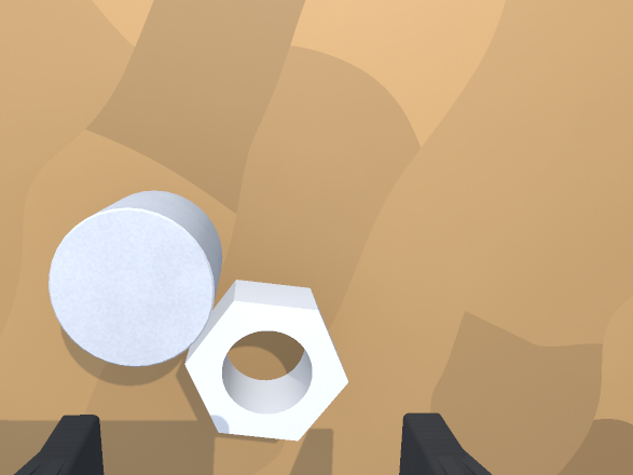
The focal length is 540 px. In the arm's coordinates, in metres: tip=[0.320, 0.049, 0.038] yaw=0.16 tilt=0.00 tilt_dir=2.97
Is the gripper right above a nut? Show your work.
Nut: pixel (265, 398)
Spot straight below the gripper: (251, 346)
Error right in the picture ~ 0.004 m
Error up in the picture ~ -0.011 m
Picture right, in the arm's axes = (cos(yaw), sin(yaw)) = (cos(0.16), sin(0.16)) = (0.987, 0.159)
Picture up, in the arm's axes = (-sin(yaw), cos(yaw)) = (-0.159, 0.987)
Move = error right * picture right + error up * picture up = 0.004 * (0.987, 0.159) + (-0.011) * (-0.159, 0.987) = (0.006, -0.010) m
Target = tip + move = (0.320, 0.049) + (0.006, -0.010) = (0.326, 0.039) m
Distance to move = sqrt(0.006**2 + (-0.010)**2) = 0.012 m
Lined up (within 0.02 m)? 0.012 < 0.02, so yes
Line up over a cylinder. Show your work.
Cylinder: pixel (137, 279)
Spot straight below the gripper: (251, 346)
Error right in the picture ~ -0.026 m
Error up in the picture ~ 0.032 m
Picture right, in the arm's axes = (cos(yaw), sin(yaw)) = (cos(0.16), sin(0.16)) = (0.987, 0.159)
Picture up, in the arm's axes = (-sin(yaw), cos(yaw)) = (-0.159, 0.987)
Move = error right * picture right + error up * picture up = -0.026 * (0.987, 0.159) + 0.032 * (-0.159, 0.987) = (-0.031, 0.027) m
Target = tip + move = (0.320, 0.049) + (-0.031, 0.027) = (0.289, 0.076) m
Distance to move = sqrt((-0.031)**2 + 0.027**2) = 0.041 m
Lined up already (within 0.02 m)? 0.041 >= 0.02, so no
